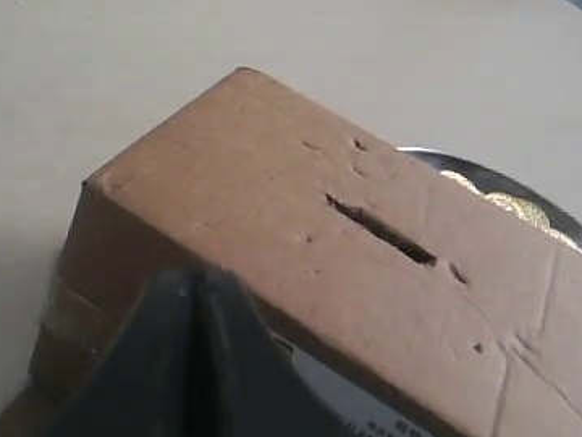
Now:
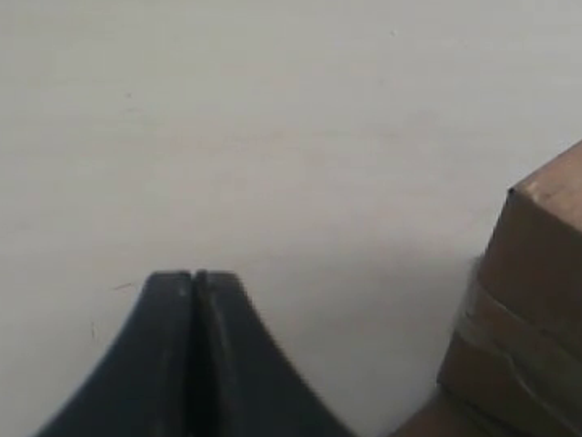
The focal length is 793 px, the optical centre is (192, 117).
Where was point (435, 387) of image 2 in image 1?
[29, 377]
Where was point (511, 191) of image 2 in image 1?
[84, 184]
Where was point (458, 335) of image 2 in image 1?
[44, 327]
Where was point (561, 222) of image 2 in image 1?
[128, 213]
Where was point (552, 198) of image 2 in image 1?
[121, 188]
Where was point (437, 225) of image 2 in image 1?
[46, 205]
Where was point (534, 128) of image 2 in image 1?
[145, 101]
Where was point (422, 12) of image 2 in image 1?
out of view
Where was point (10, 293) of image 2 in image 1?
out of view
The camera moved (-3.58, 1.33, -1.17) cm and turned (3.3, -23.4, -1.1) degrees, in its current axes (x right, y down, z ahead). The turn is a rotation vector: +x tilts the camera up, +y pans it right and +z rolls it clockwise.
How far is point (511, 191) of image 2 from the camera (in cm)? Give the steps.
Same point in image 1: (84, 184)
Lens distortion: small
Corrected for the turn = (84, 184) rotated by (-3.3, 23.4, 1.1) degrees = (413, 235)
Parallax in x = 413 − 511 = -98 px
Pixels from centre = 413 − 192 = 221 px
Depth = (focal length × move right − pixels from centre × move ahead) / parallax = (793 × (-3.58) − 221 × (-1.17)) / (-98) = (-2838.94 − (-258.57)) / (-98) = -2580.37 / (-98) = 26.3 cm
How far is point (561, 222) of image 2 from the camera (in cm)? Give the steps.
Same point in image 1: (128, 213)
Lens distortion: small
Corrected for the turn = (128, 213) rotated by (-3.3, 23.4, 1.1) degrees = (460, 269)
Parallax in x = 460 − 561 = -101 px
Pixels from centre = 460 − 192 = 268 px
Depth = (focal length × move right − pixels from centre × move ahead) / parallax = (793 × (-3.58) − 268 × (-1.17)) / (-101) = (-2838.94 − (-313.56)) / (-101) = -2525.38 / (-101) = 25.0 cm
